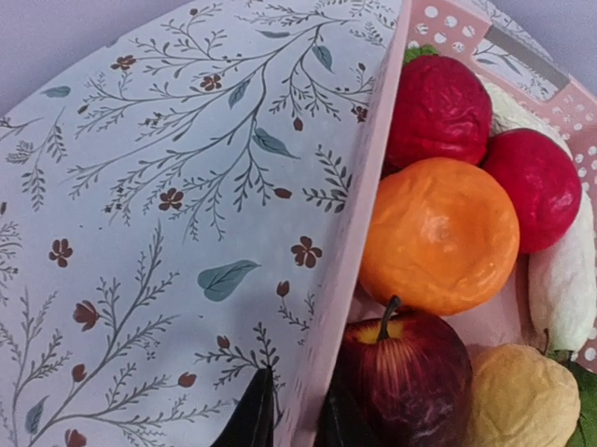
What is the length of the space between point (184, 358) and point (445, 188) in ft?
0.482

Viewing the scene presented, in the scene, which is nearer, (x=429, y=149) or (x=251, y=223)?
(x=429, y=149)

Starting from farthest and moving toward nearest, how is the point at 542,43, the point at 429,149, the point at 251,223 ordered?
the point at 542,43, the point at 251,223, the point at 429,149

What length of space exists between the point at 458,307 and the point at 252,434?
0.104 m

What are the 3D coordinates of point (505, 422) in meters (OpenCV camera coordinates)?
(0.089, 0.087, 0.096)

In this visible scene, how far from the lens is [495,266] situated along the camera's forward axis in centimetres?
12.0

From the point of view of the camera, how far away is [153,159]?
0.175 m

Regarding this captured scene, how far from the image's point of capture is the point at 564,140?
200 millimetres

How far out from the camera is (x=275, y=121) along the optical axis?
198mm

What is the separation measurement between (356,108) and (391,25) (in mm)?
130

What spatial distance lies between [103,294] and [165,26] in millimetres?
212

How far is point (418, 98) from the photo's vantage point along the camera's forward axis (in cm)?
14.2

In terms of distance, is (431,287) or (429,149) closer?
(431,287)

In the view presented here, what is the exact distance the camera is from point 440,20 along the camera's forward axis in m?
0.165

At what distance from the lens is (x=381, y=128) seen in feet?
0.354

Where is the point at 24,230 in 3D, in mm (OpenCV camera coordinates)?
(-166, 7, 146)

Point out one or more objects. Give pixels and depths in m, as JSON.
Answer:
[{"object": "lemon", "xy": [522, 405], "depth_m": 0.095}, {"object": "orange", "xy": [439, 237], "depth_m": 0.124}, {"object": "white radish", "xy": [564, 279], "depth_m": 0.145}, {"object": "maroon apple", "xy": [406, 372], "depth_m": 0.096}, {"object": "pink basket", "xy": [373, 187], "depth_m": 0.099}]

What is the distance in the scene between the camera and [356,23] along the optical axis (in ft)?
0.824
